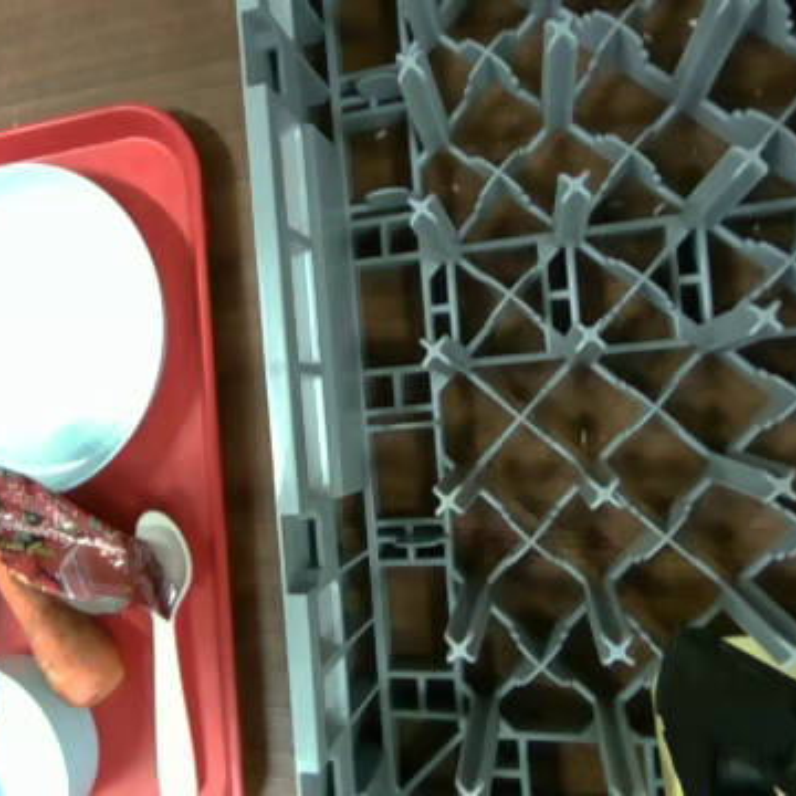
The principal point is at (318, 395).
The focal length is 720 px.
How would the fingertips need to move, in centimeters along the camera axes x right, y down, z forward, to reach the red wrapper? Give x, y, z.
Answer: [-12.4, 4.3, 25.9]
